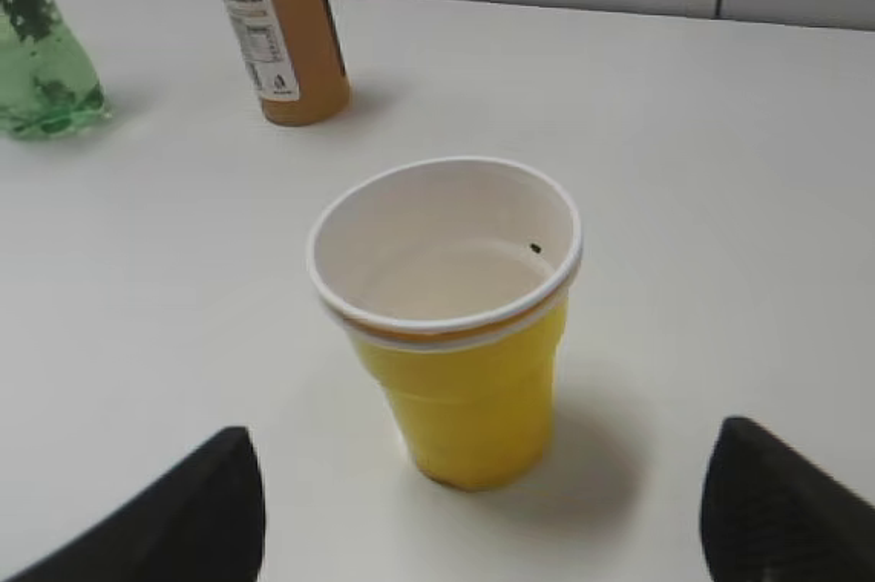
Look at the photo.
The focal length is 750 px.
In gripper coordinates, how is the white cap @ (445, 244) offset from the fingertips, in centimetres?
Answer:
1.0 centimeters left; 0.3 centimeters up; 11.7 centimeters forward
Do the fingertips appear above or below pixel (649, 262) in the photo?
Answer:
below
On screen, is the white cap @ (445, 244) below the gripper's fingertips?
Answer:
no
